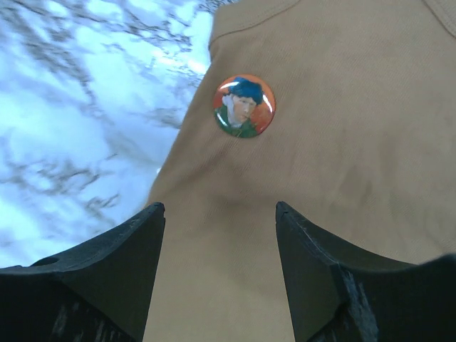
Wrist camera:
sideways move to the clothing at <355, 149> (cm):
right: 9.3
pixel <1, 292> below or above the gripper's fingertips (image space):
below
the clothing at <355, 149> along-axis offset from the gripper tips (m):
0.054
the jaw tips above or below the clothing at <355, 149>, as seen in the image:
below
